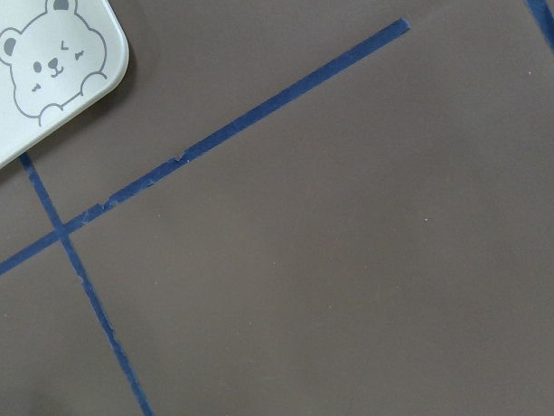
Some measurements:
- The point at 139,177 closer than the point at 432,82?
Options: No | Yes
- No
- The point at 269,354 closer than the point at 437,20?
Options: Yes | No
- No
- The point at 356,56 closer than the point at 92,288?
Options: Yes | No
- Yes
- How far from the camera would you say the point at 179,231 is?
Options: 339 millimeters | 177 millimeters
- 339 millimeters
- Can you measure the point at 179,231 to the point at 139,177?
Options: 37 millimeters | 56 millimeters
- 56 millimeters
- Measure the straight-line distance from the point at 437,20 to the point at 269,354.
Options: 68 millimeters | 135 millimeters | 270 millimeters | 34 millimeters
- 270 millimeters
